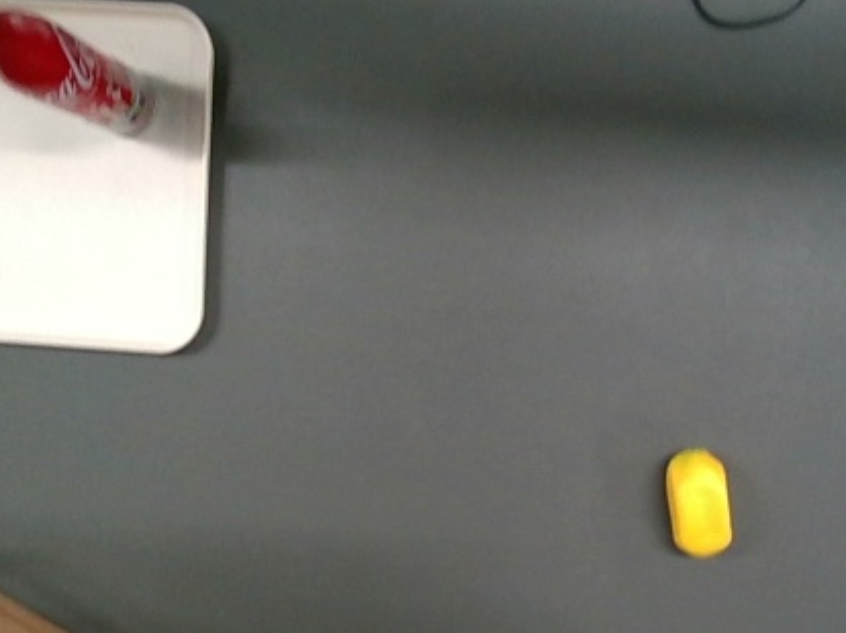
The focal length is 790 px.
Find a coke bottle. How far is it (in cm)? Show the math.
Location: (33, 56)
Edge pixels: (15, 88), (48, 23)
Size in the image = sqrt((48 - 15)^2 + (88 - 23)^2) = 73 px
Real size: about 4.6 cm
Depth = focal length * real size / size in the image = 790 * 4.6 / 73 = 49.8 cm
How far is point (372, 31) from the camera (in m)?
0.598
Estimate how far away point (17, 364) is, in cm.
62.6
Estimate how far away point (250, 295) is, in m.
0.616
